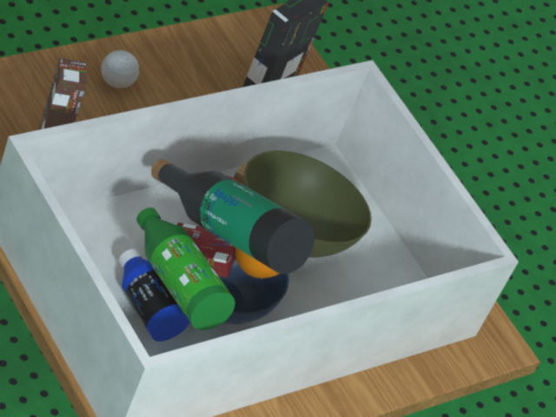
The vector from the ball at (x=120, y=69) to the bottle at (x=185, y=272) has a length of 0.50 metres.
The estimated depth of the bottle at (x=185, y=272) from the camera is 2.67 metres.
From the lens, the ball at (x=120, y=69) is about 3.06 metres away.
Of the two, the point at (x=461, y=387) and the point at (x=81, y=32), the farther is the point at (x=81, y=32).
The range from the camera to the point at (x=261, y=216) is 2.65 metres.
